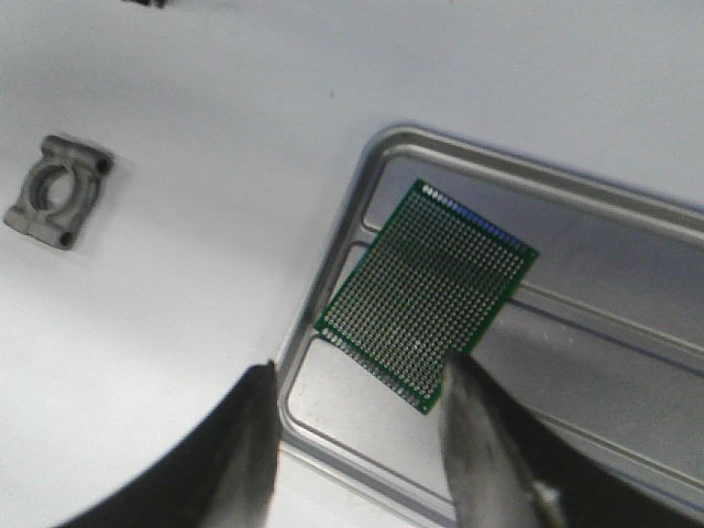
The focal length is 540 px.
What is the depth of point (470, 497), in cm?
9.4
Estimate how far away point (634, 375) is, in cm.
20.3
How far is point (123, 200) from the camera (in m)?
0.278
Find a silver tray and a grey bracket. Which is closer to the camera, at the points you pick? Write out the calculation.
Silver tray: pixel (595, 343), depth ≈ 20.9 cm
Grey bracket: pixel (55, 224), depth ≈ 27.1 cm
Comparison: 20.9 < 27.1
Closer: silver tray
